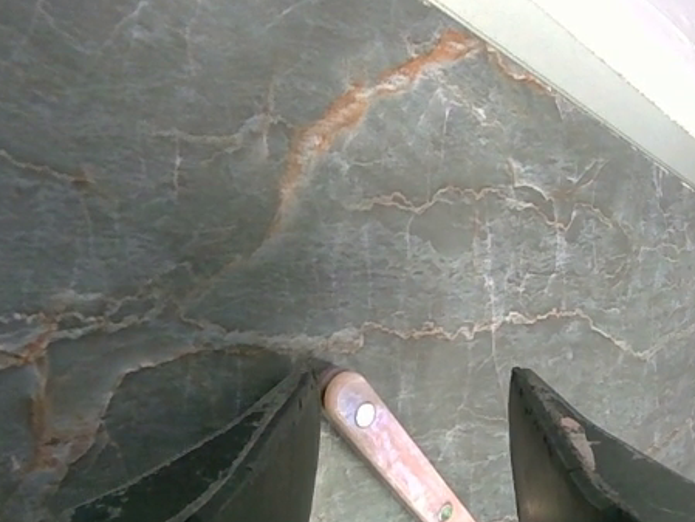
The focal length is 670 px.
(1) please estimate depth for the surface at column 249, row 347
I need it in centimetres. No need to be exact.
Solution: 14 cm from the camera.
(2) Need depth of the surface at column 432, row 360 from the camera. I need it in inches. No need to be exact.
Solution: About 7 in from the camera.
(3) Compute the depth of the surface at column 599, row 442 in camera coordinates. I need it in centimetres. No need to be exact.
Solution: Looks like 10 cm.
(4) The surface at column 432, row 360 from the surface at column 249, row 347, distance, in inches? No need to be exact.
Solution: About 2 in apart.
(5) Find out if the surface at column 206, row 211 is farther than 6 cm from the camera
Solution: yes
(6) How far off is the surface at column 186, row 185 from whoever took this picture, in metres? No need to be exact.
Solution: The camera is 0.13 m from the surface at column 186, row 185.
